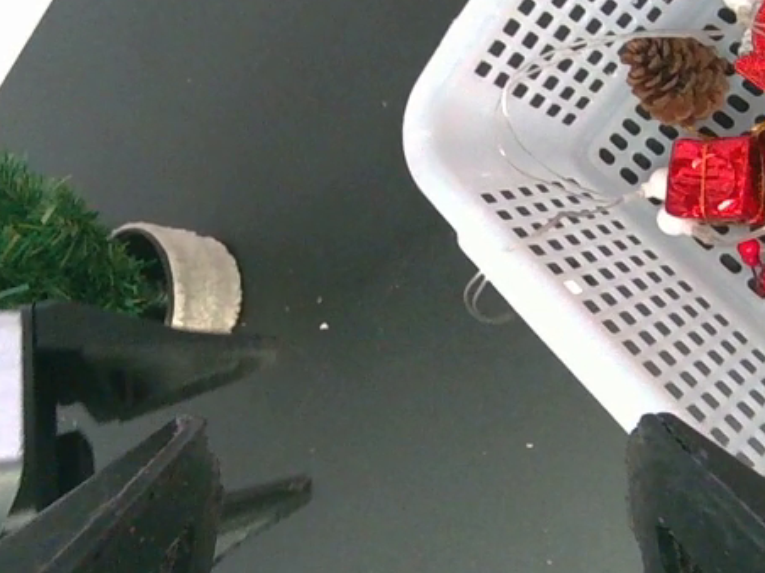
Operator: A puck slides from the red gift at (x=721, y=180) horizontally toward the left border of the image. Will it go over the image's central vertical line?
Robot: yes
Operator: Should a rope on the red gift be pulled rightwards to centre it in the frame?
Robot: no
